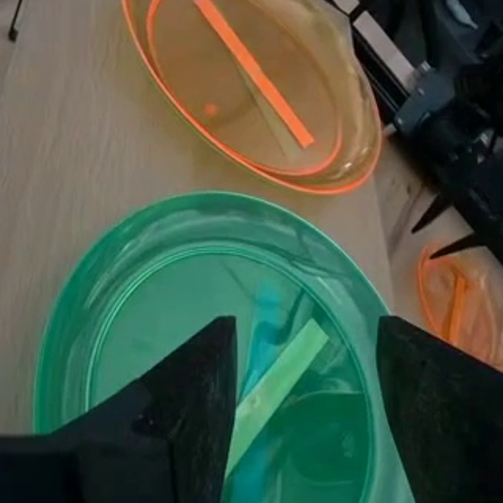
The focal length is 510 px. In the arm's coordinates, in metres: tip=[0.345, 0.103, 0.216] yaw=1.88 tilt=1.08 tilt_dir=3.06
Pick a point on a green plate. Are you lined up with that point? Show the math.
Green plate: at (212, 255)
Spot straight below the gripper: (159, 427)
Offset right in the picture ~ 0.010 m
Offset up in the picture ~ 0.066 m
Picture right, in the arm's axes = (cos(yaw), sin(yaw)) = (cos(1.88), sin(1.88)) = (-0.304, 0.953)
Picture up, in the arm's axes = (-sin(yaw), cos(yaw)) = (-0.953, -0.304)
Move = offset right * picture right + offset up * picture up = 0.010 * (-0.304, 0.953) + 0.066 * (-0.953, -0.304) = (-0.066, -0.011) m
New position = tip + move = (0.345, 0.103) + (-0.066, -0.011) = (0.279, 0.092) m
Distance to move = sqrt((-0.066)**2 + (-0.011)**2) = 0.067 m
Lined up (within 0.02 m)? 0.067 >= 0.02, so no
